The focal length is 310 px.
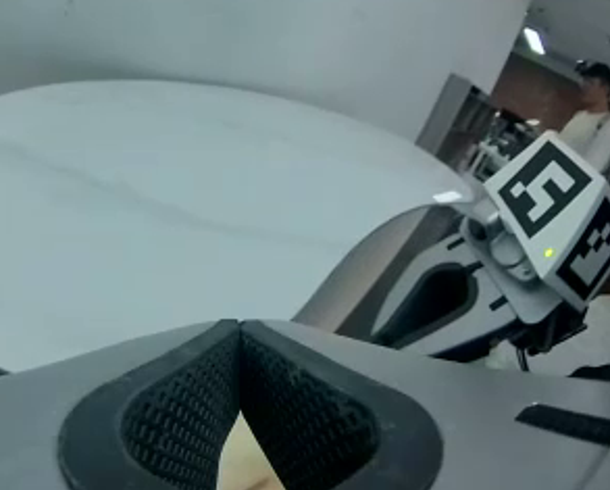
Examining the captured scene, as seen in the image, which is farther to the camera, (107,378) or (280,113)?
(280,113)

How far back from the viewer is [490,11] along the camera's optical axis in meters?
1.445

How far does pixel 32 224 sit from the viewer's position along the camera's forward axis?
22.5cm

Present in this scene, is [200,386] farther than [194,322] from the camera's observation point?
No

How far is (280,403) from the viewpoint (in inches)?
3.67

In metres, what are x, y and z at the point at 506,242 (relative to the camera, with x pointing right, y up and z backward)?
(0.146, -0.004, -0.223)

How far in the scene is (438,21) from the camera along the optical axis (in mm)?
1188

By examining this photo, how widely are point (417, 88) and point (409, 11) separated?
0.443 m

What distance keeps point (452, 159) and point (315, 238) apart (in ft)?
7.090

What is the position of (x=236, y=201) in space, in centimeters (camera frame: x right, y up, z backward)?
(-8.7, 5.5, -39.6)

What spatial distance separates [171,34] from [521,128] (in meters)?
5.753

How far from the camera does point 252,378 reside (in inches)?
4.14

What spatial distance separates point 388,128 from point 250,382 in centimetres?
155.8

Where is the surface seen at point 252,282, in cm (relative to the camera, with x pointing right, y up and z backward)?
(-5.0, -3.8, -31.2)

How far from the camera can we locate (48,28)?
15.01 inches

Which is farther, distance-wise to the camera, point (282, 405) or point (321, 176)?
point (321, 176)

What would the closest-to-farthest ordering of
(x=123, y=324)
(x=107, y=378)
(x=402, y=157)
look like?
1. (x=107, y=378)
2. (x=123, y=324)
3. (x=402, y=157)

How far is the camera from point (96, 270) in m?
0.234

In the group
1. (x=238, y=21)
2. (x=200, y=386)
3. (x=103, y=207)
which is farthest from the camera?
(x=238, y=21)

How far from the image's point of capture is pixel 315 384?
8.0 centimetres

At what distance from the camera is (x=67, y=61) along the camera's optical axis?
45.3 centimetres

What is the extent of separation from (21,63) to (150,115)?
0.321m
